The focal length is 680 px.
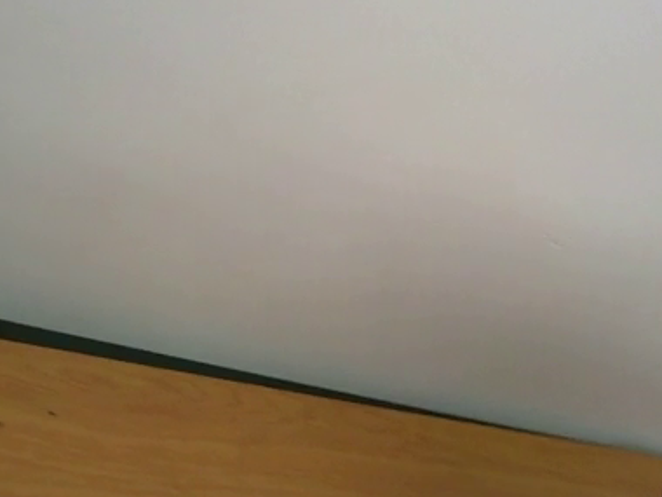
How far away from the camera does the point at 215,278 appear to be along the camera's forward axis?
0.522 metres

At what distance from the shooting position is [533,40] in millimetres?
413

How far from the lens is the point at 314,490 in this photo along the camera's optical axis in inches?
19.64

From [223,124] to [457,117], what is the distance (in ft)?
0.494

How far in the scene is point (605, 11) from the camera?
403 mm

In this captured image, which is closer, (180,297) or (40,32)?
(40,32)

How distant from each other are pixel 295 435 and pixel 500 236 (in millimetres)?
221

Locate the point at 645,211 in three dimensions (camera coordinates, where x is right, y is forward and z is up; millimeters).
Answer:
(225, 493, 26)

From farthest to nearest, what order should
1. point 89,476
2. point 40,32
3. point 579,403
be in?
point 579,403, point 89,476, point 40,32

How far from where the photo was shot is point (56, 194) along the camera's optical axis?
47.3 cm

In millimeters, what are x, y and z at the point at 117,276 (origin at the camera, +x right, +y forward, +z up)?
(-164, 519, -22)

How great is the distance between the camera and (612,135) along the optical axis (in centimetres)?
45.4

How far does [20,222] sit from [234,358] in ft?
0.664

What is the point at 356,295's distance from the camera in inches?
21.16

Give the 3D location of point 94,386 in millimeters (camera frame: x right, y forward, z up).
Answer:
(-179, 506, -104)

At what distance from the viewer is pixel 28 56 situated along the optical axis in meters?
0.412

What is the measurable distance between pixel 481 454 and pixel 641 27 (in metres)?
0.359

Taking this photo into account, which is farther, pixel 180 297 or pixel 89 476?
pixel 180 297

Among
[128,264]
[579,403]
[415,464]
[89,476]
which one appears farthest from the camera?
[579,403]

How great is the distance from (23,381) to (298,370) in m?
0.221

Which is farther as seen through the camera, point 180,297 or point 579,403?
point 579,403

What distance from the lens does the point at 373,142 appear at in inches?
17.87

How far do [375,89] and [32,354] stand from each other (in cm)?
32.1
